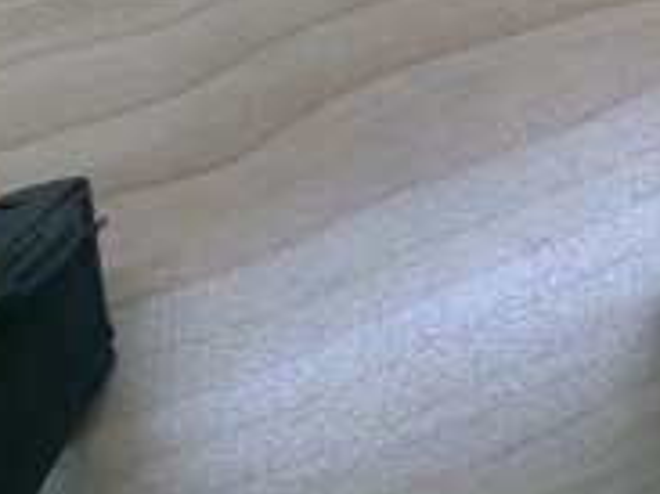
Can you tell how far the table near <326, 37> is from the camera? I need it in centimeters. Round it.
Approx. 13 cm.
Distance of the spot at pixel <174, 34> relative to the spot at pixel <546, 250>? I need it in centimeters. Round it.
Approx. 7 cm.
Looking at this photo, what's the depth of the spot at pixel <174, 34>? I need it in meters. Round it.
Approx. 0.13 m.
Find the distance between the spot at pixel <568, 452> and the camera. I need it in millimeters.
Approx. 101 mm.
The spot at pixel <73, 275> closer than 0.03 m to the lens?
No.
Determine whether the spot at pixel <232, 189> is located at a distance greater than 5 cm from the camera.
Yes.
